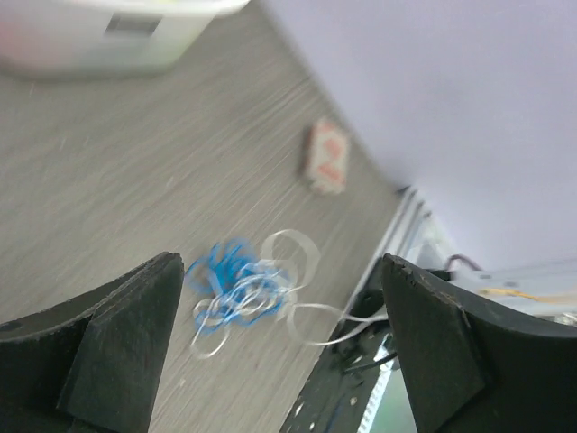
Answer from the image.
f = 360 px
(1) Do you think pixel (283, 32) or pixel (59, 373) is closer to the camera?
A. pixel (59, 373)
B. pixel (283, 32)
Solution: A. pixel (59, 373)
(2) Which is at less depth: pixel (300, 322) or pixel (129, 378)?
A. pixel (129, 378)
B. pixel (300, 322)
Solution: A. pixel (129, 378)
(3) I wonder if pixel (510, 252) is further away from the camera than pixel (324, 317).
A. Yes
B. No
Solution: A. Yes
(4) Quick one: depth of pixel (553, 17)?
A. 138.0 cm
B. 47.6 cm
C. 234.9 cm
D. 81.1 cm
Solution: B. 47.6 cm
(5) Let me check the distance from pixel (283, 32) to pixel (300, 322).
A. 105.5 cm
B. 49.8 cm
C. 473.5 cm
D. 223.5 cm
Solution: B. 49.8 cm
